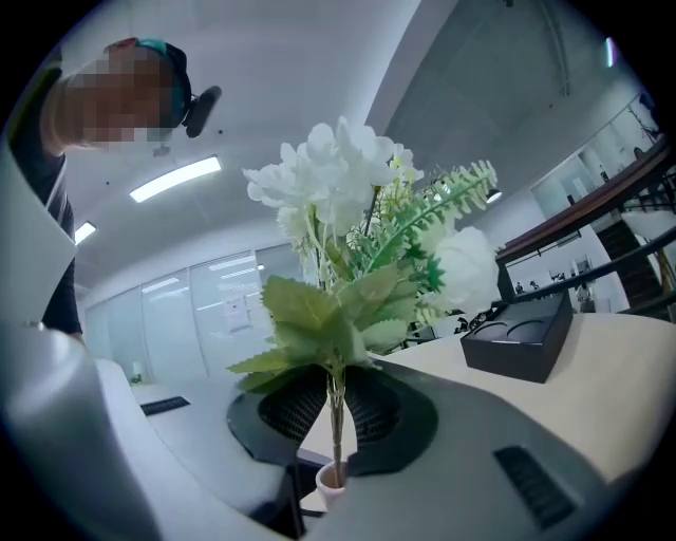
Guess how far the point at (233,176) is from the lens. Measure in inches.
79.8 inches.
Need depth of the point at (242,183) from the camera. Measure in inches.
84.8 inches.
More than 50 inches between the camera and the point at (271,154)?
Yes.
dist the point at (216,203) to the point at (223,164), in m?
0.653 meters.
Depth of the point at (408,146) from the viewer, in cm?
227.8 centimeters.
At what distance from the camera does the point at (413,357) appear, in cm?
51.4 centimeters.
